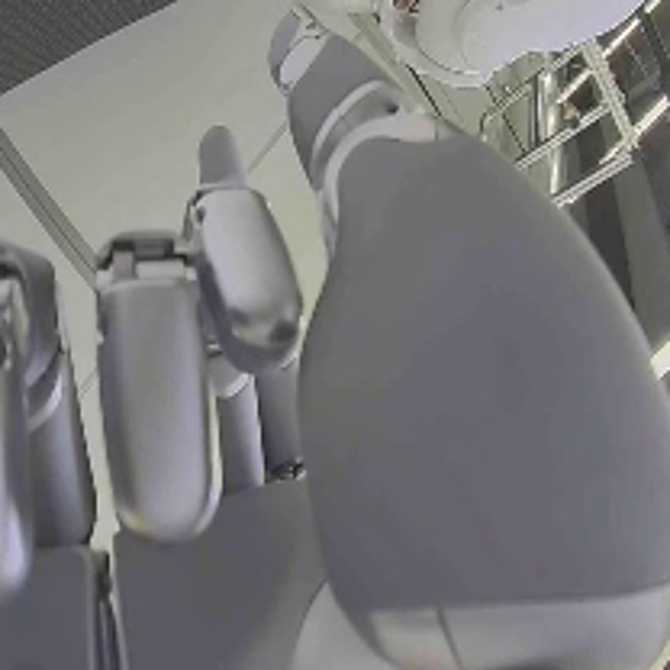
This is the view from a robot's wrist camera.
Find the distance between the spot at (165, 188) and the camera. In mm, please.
About 1099 mm.
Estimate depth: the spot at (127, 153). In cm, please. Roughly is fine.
The depth is 103 cm.
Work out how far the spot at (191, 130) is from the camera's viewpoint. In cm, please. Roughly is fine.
The spot at (191, 130) sits about 111 cm away.
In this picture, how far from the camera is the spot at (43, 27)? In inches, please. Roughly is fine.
Approximately 11 in.
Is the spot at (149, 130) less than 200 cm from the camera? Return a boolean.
True
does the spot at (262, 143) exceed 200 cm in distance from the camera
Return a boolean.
False
